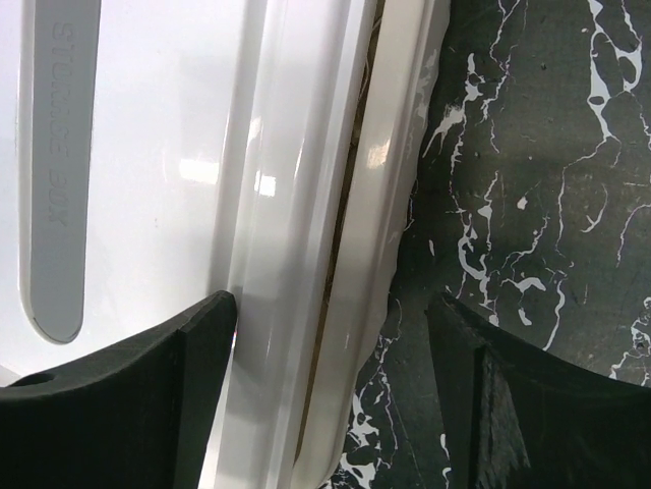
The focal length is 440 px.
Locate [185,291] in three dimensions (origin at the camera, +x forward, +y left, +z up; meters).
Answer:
(0.155, 0.048, -0.016)

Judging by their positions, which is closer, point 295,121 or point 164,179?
point 295,121

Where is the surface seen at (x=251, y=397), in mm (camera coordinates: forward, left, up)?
(144, 24, -50)

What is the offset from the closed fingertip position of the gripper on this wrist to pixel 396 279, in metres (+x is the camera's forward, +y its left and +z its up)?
(0.138, -0.045, -0.004)

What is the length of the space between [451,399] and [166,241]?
0.11m

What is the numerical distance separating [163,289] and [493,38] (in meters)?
0.22

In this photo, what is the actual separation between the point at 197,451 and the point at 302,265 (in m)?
0.06

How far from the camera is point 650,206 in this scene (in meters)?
0.22

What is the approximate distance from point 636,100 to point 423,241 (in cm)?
13.7

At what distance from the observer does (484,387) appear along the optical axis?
0.09 meters

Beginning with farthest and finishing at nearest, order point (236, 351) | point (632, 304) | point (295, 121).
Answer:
point (632, 304)
point (236, 351)
point (295, 121)

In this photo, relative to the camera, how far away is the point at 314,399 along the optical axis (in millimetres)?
149

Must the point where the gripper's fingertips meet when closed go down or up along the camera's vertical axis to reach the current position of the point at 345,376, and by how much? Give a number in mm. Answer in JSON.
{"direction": "down", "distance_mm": 25}

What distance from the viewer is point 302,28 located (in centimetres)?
12.0

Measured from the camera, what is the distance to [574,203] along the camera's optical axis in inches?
9.37

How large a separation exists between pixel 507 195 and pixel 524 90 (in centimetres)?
5.9

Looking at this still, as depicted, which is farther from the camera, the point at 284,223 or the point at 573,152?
the point at 573,152

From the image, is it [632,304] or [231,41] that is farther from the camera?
[632,304]

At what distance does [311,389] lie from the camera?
0.15m

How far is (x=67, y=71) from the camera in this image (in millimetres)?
175

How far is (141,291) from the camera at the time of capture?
0.16m

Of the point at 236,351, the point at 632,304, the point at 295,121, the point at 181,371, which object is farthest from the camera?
the point at 632,304

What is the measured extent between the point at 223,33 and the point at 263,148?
0.04m

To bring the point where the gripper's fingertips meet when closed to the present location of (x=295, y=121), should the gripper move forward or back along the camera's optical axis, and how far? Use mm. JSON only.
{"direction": "back", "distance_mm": 25}

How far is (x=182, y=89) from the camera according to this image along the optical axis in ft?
0.47

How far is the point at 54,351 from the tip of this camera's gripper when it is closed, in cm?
12.6

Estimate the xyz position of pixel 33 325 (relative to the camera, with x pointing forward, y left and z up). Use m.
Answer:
(0.194, 0.124, -0.035)
